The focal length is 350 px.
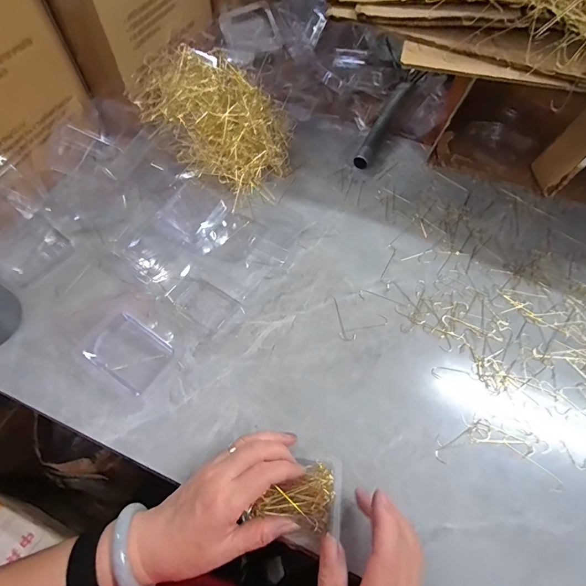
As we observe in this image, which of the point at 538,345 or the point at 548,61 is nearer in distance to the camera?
the point at 548,61

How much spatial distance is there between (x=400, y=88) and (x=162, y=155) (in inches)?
17.64

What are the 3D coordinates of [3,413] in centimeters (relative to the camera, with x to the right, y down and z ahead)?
(-54.0, 22.4, 64.6)

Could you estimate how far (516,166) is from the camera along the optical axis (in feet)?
1.894

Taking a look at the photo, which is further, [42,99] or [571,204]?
[571,204]

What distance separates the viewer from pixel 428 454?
349 millimetres

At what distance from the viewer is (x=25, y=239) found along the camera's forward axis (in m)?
0.447

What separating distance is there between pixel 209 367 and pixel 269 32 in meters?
0.596

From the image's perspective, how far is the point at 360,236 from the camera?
1.609ft

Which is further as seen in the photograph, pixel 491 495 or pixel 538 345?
pixel 538 345

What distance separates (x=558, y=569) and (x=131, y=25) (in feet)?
2.600

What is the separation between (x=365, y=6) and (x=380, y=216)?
0.812 feet

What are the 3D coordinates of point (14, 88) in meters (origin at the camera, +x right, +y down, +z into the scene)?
(-0.338, -0.248, 0.419)

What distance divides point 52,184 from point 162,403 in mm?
378

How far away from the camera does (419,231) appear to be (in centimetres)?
49.7

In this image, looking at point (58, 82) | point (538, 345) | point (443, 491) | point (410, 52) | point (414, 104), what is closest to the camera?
point (443, 491)

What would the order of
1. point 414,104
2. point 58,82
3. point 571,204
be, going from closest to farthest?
point 58,82, point 571,204, point 414,104

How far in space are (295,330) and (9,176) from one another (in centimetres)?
40.2

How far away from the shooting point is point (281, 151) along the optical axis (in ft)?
1.650

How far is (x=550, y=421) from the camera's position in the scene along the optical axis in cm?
37.1

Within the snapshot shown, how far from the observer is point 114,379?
36.7 cm

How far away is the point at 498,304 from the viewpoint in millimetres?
443

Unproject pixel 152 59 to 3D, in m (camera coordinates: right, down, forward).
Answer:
(-0.211, -0.351, 0.520)
